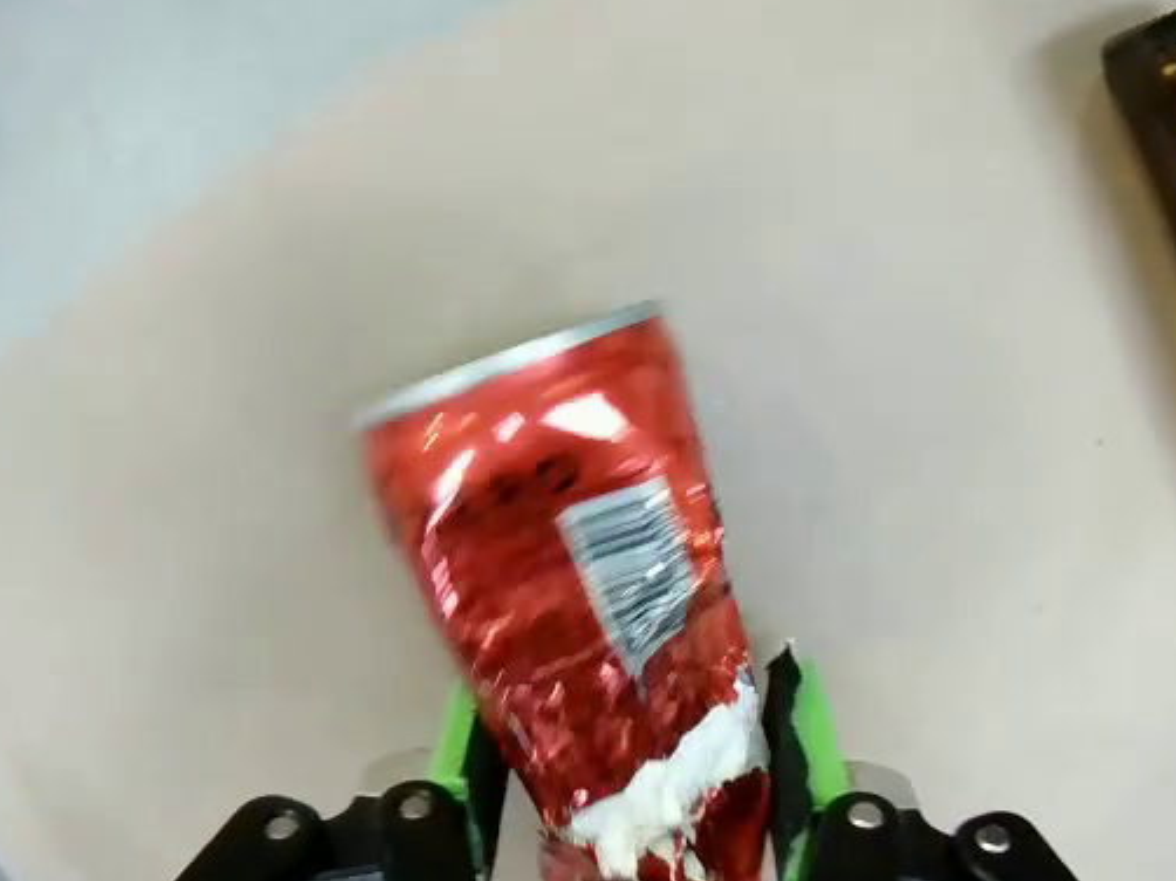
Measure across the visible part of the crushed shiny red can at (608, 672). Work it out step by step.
True size ≈ 4.3 cm
Edge pixels: (477, 706), (745, 637)
Apparent size = √((745 - 477)² + (706 - 637)²) = 277 px
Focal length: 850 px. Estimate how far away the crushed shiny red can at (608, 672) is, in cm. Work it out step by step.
Distance from the camera = focal length · true size / apparent size = 850 · 4.3 / 277 = 13.2 cm
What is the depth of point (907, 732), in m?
0.172
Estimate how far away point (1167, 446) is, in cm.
16.3
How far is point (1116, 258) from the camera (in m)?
0.154
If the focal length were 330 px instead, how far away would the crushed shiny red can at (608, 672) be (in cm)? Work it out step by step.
Distance from the camera = focal length · true size / apparent size = 330 · 4.3 / 277 = 5.1 cm
